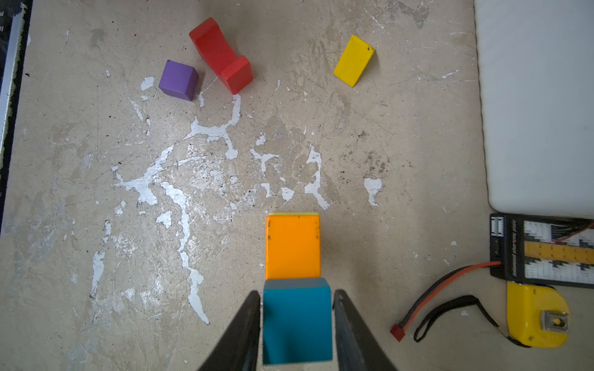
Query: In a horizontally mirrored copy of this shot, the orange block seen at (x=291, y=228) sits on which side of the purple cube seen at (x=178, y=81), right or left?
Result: left
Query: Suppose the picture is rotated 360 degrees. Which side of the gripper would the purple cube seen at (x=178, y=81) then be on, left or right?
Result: left
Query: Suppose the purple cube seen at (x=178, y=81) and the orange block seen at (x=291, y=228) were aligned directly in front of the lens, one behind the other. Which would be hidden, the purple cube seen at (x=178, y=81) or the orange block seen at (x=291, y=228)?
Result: the purple cube
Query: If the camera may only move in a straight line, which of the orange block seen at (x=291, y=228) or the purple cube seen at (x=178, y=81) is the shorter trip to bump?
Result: the orange block
